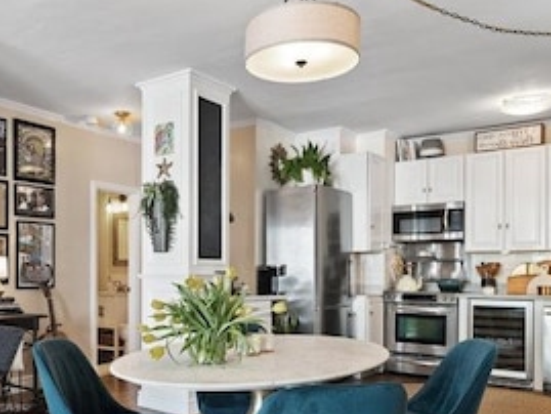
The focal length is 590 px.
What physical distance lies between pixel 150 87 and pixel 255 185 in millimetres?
1660

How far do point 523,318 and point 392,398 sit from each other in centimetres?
483

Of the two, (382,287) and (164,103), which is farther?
(382,287)

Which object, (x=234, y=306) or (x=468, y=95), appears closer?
(x=234, y=306)

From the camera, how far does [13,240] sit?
16.9ft

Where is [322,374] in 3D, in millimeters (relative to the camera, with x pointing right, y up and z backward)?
(155, -580, -2015)

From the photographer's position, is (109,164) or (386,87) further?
(109,164)

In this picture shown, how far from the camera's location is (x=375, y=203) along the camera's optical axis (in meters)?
6.70

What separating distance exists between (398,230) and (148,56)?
12.8 feet

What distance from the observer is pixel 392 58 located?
464cm

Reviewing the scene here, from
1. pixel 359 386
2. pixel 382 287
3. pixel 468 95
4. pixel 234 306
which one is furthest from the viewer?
pixel 382 287

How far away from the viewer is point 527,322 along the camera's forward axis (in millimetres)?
5975

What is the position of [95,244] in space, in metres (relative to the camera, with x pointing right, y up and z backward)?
(-1.93, -0.41, -6.05)

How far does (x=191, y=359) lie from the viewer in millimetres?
2333

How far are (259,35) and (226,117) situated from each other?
2.67 metres

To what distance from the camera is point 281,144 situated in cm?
658

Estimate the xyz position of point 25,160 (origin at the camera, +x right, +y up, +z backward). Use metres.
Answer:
(-2.37, 0.43, -5.36)

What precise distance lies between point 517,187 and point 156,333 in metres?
5.05

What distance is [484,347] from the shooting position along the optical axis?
8.45 feet

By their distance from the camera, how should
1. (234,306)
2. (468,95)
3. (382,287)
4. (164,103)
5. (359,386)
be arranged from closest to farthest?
(359,386)
(234,306)
(164,103)
(468,95)
(382,287)

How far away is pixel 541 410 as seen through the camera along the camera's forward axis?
498 cm

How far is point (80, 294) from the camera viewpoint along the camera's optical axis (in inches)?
229

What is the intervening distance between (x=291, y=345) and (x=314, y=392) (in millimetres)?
1227
